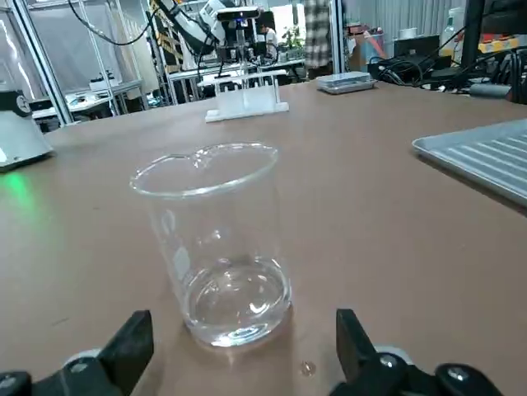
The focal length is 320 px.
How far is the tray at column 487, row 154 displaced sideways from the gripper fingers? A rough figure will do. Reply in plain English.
With respect to the gripper tips, the lateral displacement of the tray at column 487, row 154 is 0.27 meters right.

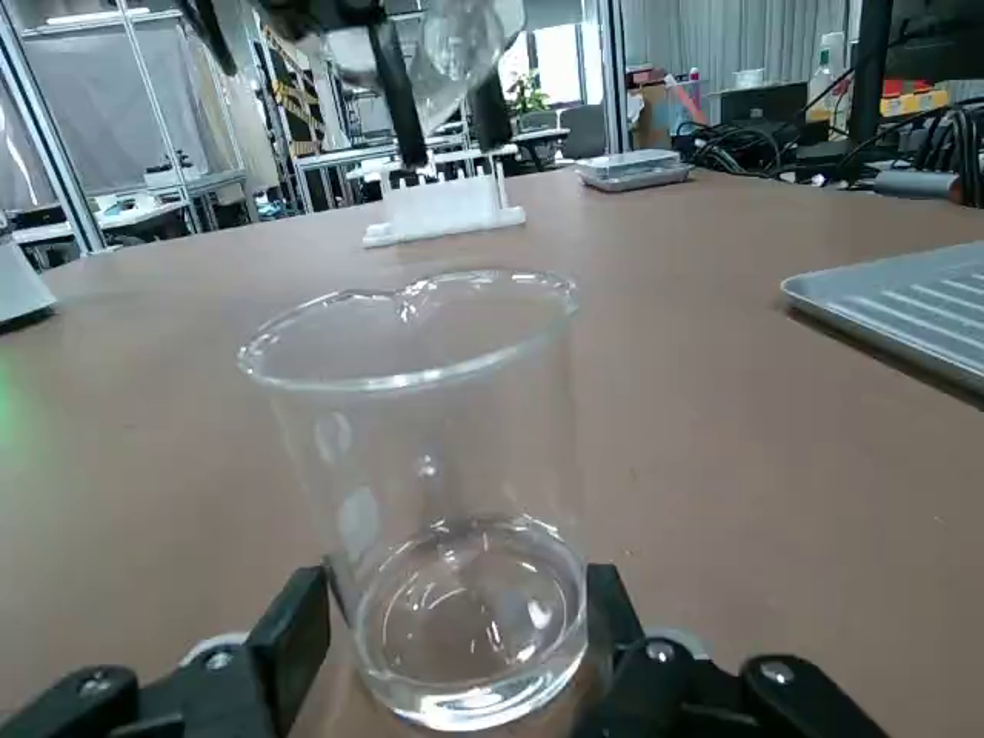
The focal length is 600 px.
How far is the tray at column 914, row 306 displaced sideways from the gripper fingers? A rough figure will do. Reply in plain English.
With respect to the gripper tips, the lateral displacement of the tray at column 914, row 306 is 0.25 meters right.

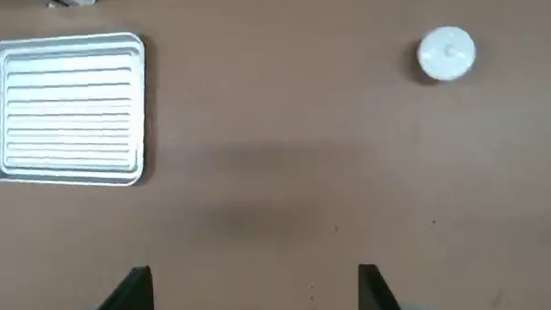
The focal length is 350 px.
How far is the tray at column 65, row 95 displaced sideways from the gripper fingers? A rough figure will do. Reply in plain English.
With respect to the gripper tips, the lateral displacement of the tray at column 65, row 95 is 0.28 meters left.

